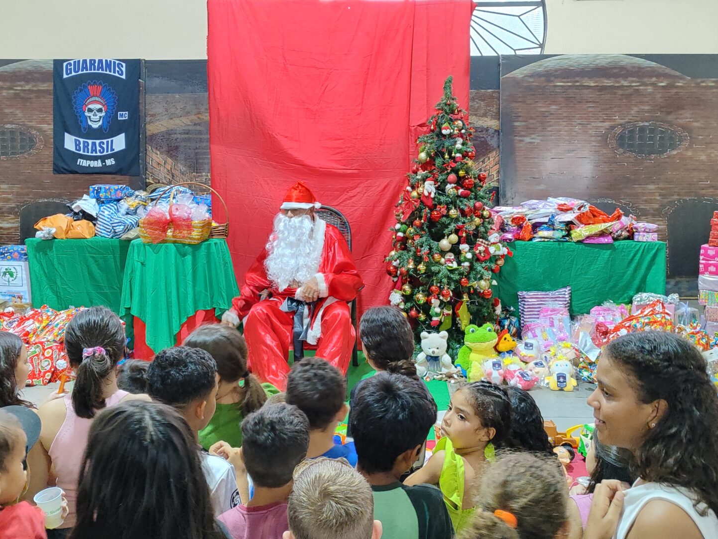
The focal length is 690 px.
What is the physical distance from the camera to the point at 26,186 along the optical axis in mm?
8141

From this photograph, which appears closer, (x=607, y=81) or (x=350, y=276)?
(x=350, y=276)

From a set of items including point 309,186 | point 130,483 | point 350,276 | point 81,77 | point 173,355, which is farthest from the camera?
point 81,77

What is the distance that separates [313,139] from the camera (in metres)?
5.88

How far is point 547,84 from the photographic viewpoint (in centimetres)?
788

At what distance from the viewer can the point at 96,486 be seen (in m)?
1.28

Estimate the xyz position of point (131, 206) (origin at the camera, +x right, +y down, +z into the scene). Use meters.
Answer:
(-1.98, -0.55, 5.92)

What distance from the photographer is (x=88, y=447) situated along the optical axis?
1.34 meters

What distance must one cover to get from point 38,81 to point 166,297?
454cm

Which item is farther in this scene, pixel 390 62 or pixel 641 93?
pixel 641 93

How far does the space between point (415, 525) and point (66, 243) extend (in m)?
4.84

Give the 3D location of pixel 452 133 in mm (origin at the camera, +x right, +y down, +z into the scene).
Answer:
(728, -1060, 5386)

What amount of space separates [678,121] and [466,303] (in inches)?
163

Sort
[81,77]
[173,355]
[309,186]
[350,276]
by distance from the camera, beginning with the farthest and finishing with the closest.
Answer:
[81,77] → [309,186] → [350,276] → [173,355]

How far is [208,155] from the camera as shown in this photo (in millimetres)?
7948

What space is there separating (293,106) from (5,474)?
15.8ft

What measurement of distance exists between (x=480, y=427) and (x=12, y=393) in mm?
1471

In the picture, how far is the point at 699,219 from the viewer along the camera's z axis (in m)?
7.94

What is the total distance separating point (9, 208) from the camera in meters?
8.18

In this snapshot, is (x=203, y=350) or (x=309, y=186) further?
(x=309, y=186)

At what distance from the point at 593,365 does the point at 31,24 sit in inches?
291

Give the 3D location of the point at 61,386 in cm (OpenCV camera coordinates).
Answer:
(-128, 50, 293)

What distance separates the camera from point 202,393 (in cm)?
204
